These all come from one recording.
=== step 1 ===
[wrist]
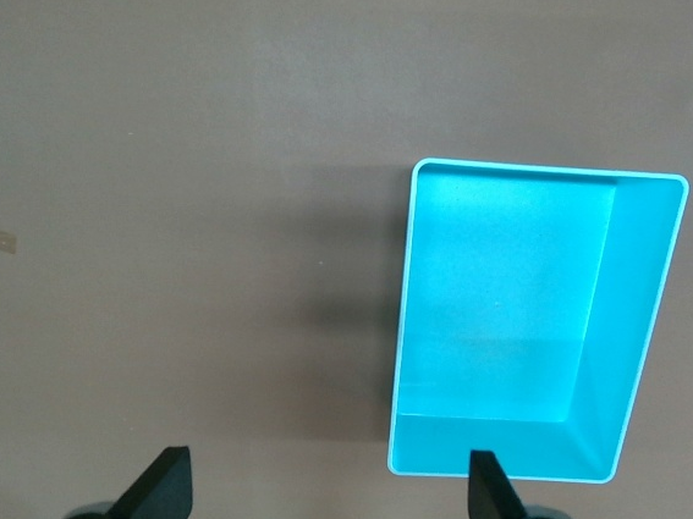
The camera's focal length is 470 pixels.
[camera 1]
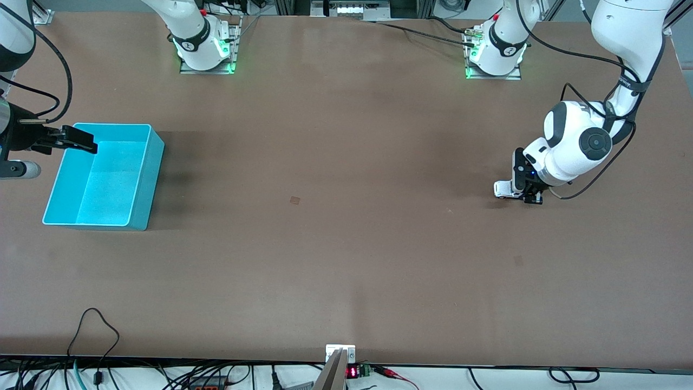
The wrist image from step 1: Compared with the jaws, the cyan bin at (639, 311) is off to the right.
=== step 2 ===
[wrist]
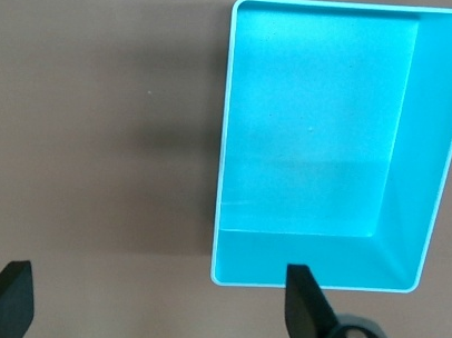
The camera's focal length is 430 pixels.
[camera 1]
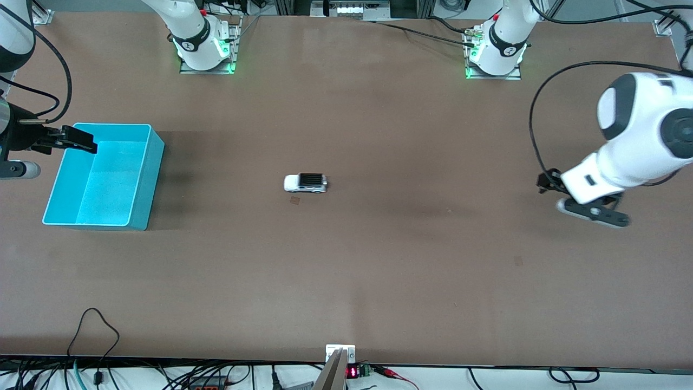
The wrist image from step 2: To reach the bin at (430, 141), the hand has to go right.
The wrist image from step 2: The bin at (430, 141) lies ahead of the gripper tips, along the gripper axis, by 309 millimeters.
